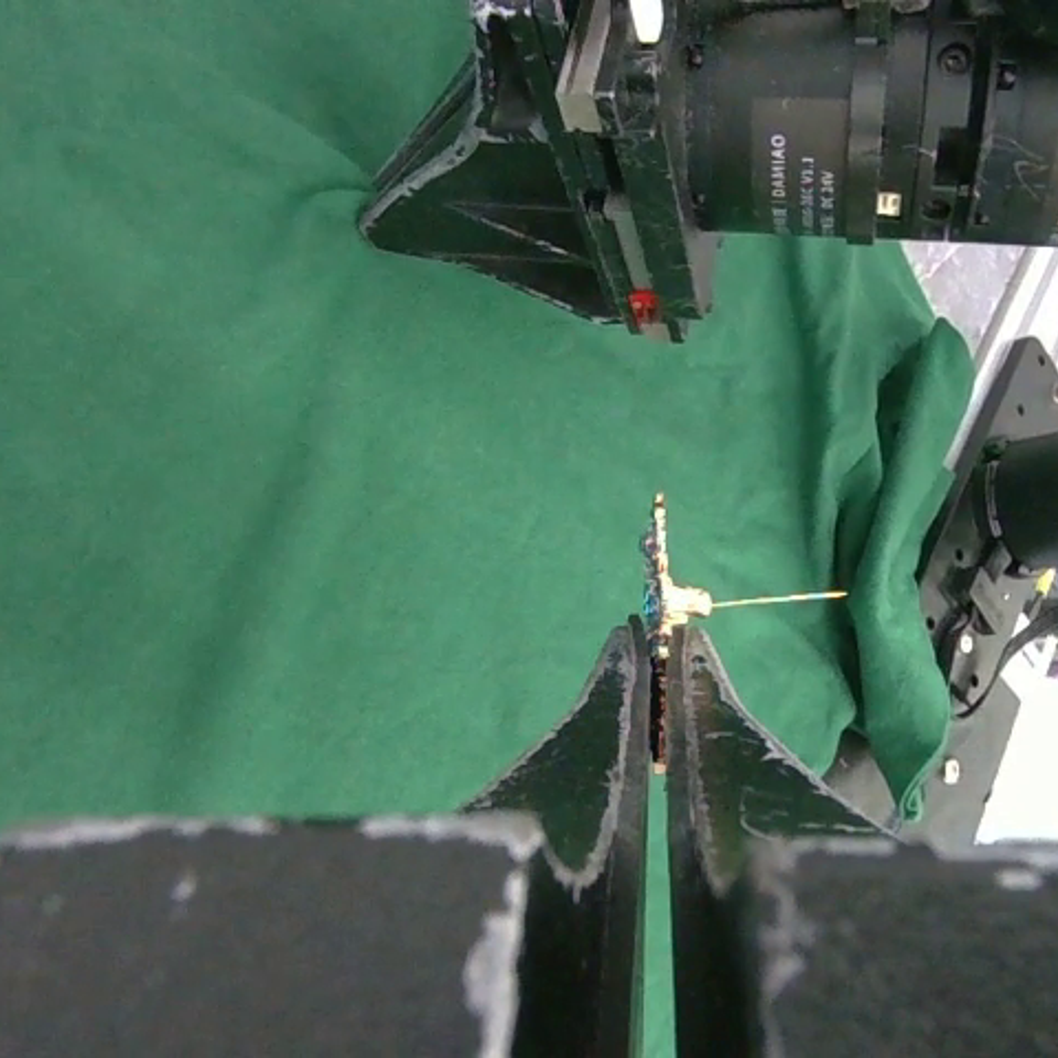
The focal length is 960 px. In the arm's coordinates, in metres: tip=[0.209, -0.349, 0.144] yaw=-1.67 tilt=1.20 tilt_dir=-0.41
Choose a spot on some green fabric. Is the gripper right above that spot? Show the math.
Green fabric: at (195, 479)
Where the gripper would land: (350, 686)
Gap right in the picture ≈ -0.043 m
Gap up in the picture ≈ 0.048 m
Picture right, in the arm's axes = (cos(yaw), sin(yaw)) = (cos(-1.67), sin(-1.67)) = (-0.099, -0.995)
Picture up, in the arm's axes = (-sin(yaw), cos(yaw)) = (0.995, -0.099)
Move = gap right * picture right + gap up * picture up = -0.043 * (-0.099, -0.995) + 0.048 * (0.995, -0.099) = (0.052, 0.038) m
Target = tip + move = (0.209, -0.349) + (0.052, 0.038) = (0.261, -0.311) m
Distance to move = sqrt(0.052^2 + 0.038^2) = 0.064 m
Lined up (within 0.02 m)? 0.064 >= 0.02, so no
